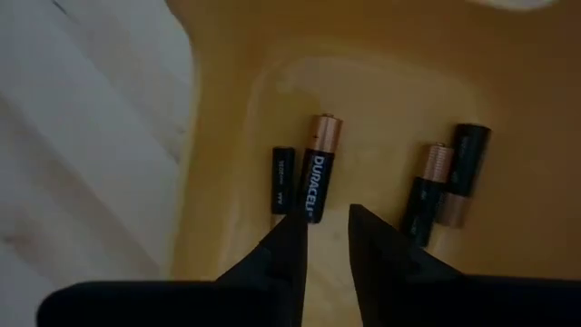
viewer distance to pixel (160, 104): 5.4 inches
pixel (542, 146) camera range: 5.7 inches
pixel (171, 37) z-depth: 5.2 inches
